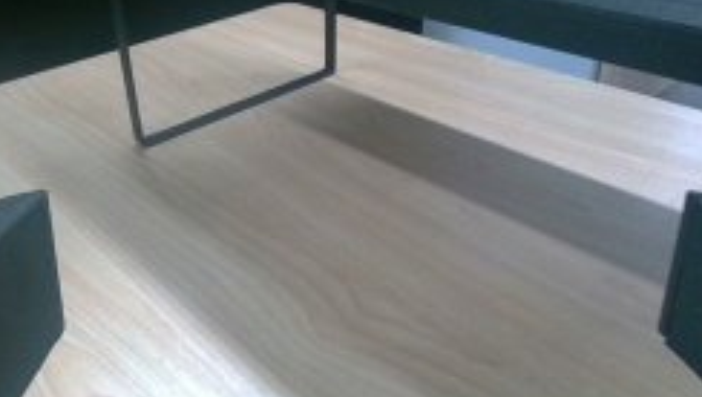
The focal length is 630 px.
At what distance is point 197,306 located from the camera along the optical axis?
42.2 cm

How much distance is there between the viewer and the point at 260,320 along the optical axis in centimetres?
41.1

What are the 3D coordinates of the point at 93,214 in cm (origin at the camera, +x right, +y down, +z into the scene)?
(-21.7, 1.3, 51.3)

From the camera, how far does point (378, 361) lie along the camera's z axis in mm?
386

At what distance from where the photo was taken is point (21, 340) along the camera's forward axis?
8.1cm

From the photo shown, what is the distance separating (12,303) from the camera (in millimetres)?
78

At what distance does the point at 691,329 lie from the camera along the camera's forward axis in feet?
0.305

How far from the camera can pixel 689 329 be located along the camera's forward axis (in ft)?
0.306

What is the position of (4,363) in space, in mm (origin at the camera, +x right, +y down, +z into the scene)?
(-44, 21, 77)

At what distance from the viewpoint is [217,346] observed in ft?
1.289

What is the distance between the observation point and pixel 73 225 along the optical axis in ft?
1.635

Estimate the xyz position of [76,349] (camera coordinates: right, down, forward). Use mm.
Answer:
(-173, 95, 385)
